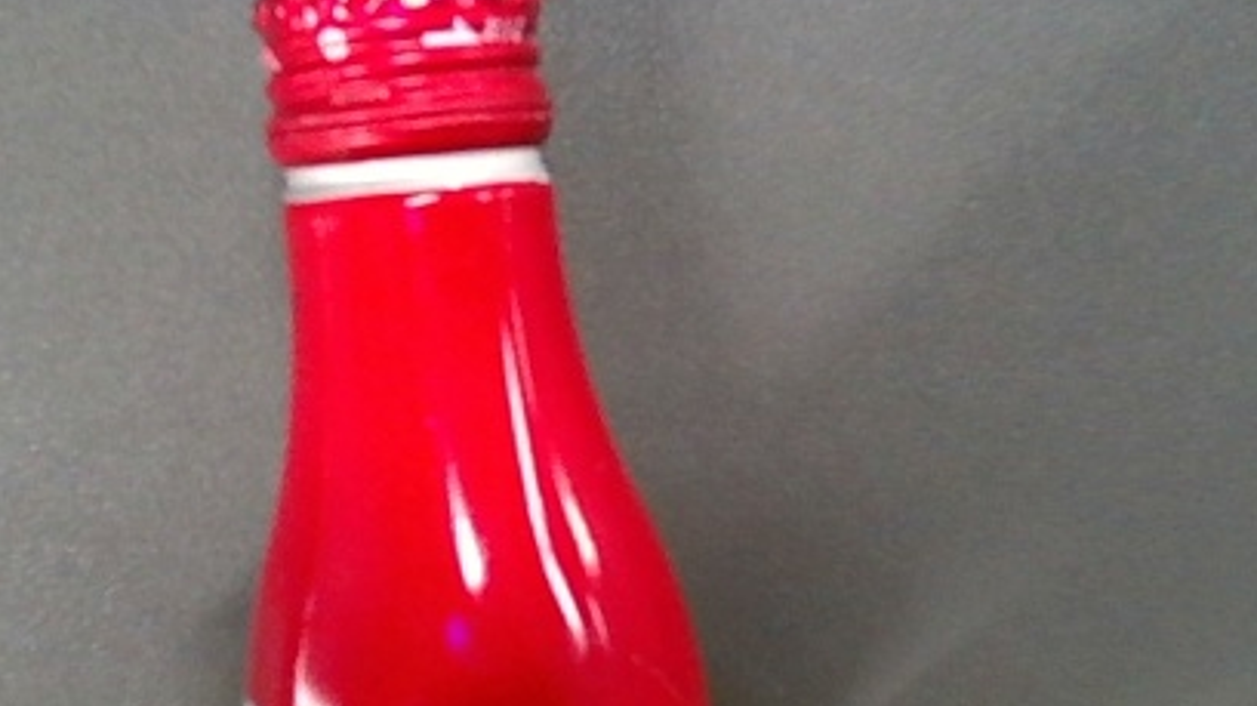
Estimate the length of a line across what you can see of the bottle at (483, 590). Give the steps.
Physical size ≈ 4.2 cm
Opposite edges: (256, 604), (674, 580)
Apparent size = √((674 - 256)² + (604 - 580)²) = 419 px
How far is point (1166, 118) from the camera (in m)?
0.141
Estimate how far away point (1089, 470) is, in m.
0.151
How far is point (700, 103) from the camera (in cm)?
13.8
